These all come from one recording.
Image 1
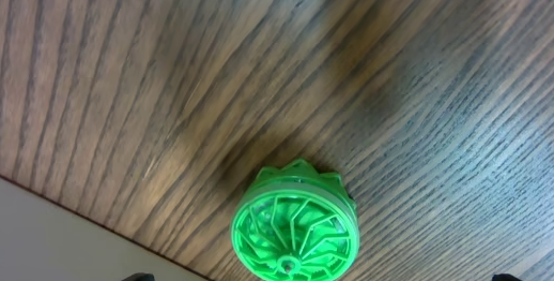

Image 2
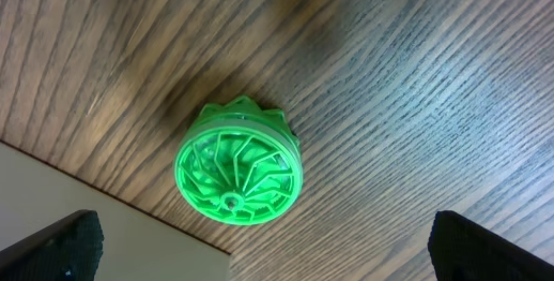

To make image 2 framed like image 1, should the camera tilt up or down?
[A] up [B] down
[A] up

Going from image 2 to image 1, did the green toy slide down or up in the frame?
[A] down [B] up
[A] down

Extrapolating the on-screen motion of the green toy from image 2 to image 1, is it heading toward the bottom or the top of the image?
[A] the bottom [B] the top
[A] the bottom

